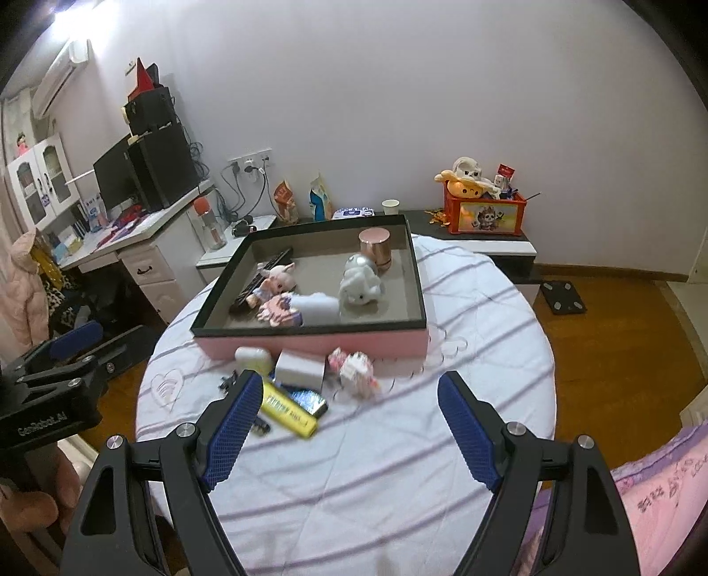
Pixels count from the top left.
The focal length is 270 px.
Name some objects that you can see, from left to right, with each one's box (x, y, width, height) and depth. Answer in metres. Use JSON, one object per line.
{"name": "pink box", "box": [191, 215, 237, 145], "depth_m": 0.264}
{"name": "pink plush doll", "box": [246, 263, 50, 46], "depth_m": 0.368}
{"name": "yellow box", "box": [262, 379, 56, 59], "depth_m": 0.263}
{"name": "small white box", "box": [275, 350, 50, 40], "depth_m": 0.266}
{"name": "pink and white toy", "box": [328, 348, 51, 50], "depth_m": 0.252}
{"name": "white plush toy", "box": [339, 266, 42, 39], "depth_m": 0.333}
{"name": "rose gold cup", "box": [359, 227, 33, 45], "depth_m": 0.374}
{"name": "white paper cup", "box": [382, 199, 18, 16], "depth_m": 1.097}
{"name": "red toy box", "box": [444, 181, 83, 55], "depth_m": 0.942}
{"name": "white plush toy", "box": [452, 157, 32, 24], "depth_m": 0.849}

